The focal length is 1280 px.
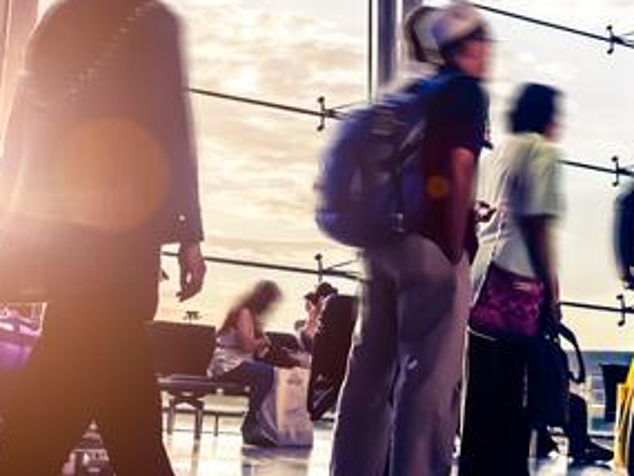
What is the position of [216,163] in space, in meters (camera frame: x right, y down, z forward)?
(-0.62, -0.46, 7.96)

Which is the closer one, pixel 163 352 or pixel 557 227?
pixel 557 227

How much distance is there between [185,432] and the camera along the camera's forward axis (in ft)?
27.2

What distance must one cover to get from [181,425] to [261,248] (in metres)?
1.70

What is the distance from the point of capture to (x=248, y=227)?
8070mm

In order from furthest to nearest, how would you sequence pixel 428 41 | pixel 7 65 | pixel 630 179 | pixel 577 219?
pixel 577 219 → pixel 7 65 → pixel 630 179 → pixel 428 41

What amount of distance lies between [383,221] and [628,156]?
7154 millimetres

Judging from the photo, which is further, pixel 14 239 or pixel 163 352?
pixel 163 352

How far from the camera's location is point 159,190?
7.71ft

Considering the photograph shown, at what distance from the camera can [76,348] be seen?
2.31 meters

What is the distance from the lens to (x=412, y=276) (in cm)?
316

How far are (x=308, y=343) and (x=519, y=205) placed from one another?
16.1ft

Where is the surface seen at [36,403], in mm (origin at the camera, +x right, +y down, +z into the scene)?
(-501, 296, 2285)

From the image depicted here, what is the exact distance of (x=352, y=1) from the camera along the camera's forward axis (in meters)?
8.61

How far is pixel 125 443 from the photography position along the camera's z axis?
7.78 ft

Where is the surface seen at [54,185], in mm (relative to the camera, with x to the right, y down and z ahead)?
(-473, -94, 2289)

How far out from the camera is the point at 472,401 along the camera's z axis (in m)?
4.03

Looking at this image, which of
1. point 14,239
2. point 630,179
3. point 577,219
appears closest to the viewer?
point 14,239

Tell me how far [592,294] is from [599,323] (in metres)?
0.23

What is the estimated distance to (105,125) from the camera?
2319mm

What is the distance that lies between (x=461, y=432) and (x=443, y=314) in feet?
3.44

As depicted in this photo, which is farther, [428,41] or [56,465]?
[428,41]

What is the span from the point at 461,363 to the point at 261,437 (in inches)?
160
